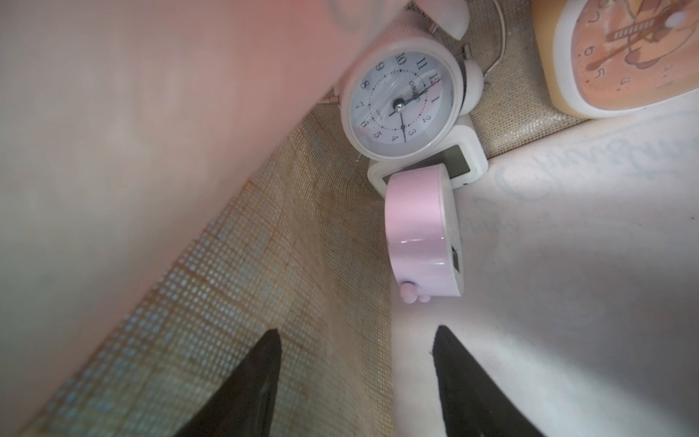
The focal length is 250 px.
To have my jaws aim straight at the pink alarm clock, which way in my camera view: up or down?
Up, as the camera sees it.
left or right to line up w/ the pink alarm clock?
It's right for the pink alarm clock.
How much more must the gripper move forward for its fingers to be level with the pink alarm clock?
The pink alarm clock is 8.2 centimeters ahead.
